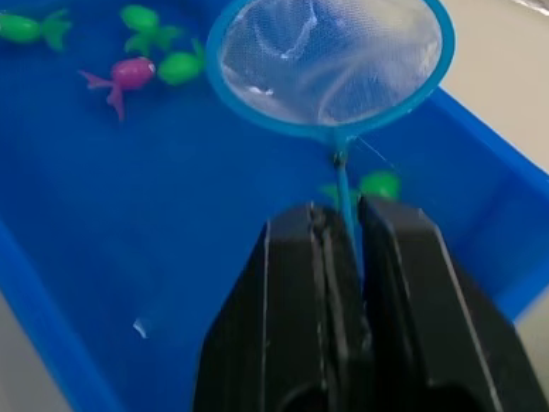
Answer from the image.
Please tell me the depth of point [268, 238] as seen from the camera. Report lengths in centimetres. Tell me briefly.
Point [268, 238] sits 7.4 cm from the camera.
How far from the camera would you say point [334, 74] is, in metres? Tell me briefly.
From the viewpoint of this photo, point [334, 74] is 0.169 m away.
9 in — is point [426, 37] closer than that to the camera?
yes
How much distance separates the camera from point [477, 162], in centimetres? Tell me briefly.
The z-distance from the camera to point [477, 162] is 24.2 cm.
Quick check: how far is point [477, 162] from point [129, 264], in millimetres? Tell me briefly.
The vector from point [477, 162] to point [129, 264] has a length of 158 mm.
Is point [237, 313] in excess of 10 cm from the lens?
no
